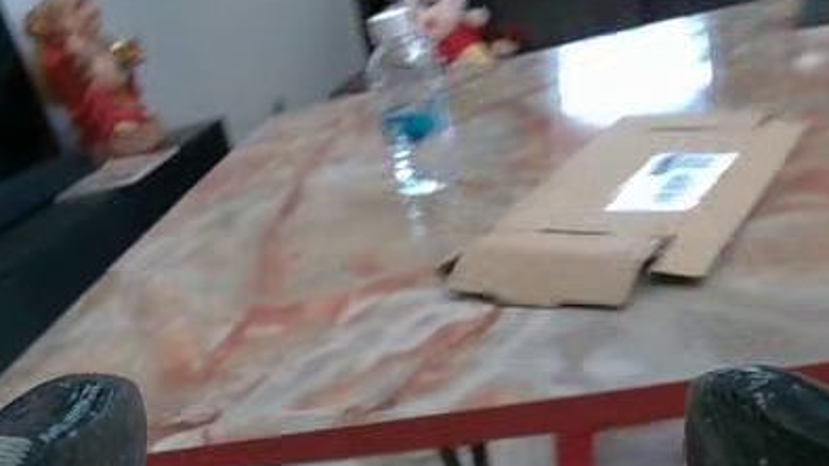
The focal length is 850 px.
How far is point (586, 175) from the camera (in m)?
0.56
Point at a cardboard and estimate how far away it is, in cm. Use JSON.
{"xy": [657, 192], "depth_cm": 50.9}
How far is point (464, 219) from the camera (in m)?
0.59
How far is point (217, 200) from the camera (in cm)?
82.5
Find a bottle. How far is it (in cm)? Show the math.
Position in the image: (406, 76)
Endpoints: (389, 8), (435, 192)
Size in pixels = sqrt((435 - 389)^2 + (192 - 8)^2) = 190 px
Real size ≈ 13.9 cm
Distance = focal length * real size / size in pixels = 850 * 13.9 / 190 = 62.2 cm
